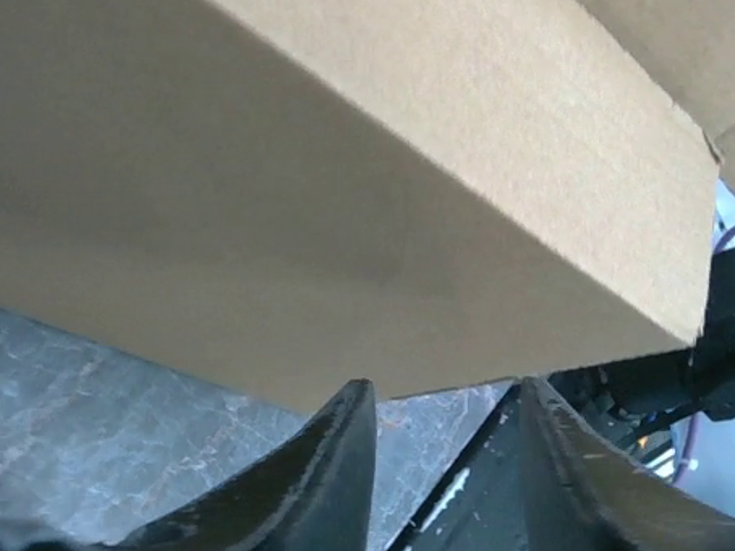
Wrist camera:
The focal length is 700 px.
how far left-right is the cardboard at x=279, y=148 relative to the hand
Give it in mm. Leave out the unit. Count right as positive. -29
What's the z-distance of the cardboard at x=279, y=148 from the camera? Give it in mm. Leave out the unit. 122
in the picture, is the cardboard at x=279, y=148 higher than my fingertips yes
